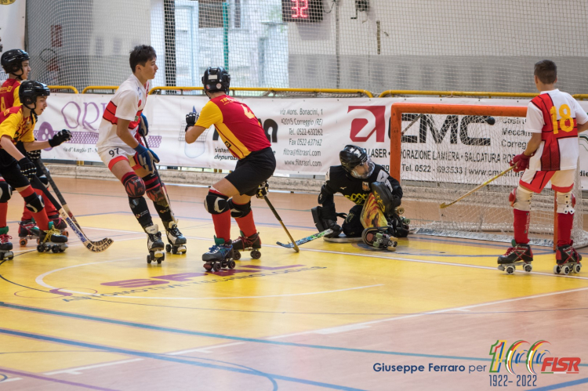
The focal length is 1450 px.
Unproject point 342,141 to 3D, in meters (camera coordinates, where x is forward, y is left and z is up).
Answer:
(21.56, -0.72, 0.81)

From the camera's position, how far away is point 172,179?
2548cm

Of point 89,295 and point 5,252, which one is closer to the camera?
point 89,295

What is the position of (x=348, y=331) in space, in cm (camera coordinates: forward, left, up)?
(829, -31, -78)

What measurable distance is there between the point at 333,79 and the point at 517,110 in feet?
36.5

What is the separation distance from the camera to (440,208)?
16.6 metres

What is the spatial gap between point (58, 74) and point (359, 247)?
16.9 meters

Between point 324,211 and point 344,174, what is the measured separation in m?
0.49

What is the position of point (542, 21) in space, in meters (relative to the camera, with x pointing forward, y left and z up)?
(22.43, -3.84, 2.69)

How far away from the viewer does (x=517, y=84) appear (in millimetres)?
22597

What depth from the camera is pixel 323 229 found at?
15036 millimetres

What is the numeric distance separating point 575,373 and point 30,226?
9.07 m

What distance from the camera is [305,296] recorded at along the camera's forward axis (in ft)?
33.3

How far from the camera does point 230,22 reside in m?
27.8

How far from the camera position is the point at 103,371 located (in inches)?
271

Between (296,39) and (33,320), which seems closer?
(33,320)

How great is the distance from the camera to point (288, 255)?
13.4 m

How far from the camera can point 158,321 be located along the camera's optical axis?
8825 millimetres

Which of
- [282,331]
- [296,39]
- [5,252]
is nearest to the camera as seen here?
[282,331]

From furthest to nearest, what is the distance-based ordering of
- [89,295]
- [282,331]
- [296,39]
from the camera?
[296,39], [89,295], [282,331]

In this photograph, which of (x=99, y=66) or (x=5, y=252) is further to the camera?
(x=99, y=66)

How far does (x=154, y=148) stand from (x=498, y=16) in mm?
6540

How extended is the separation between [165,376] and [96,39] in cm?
2375
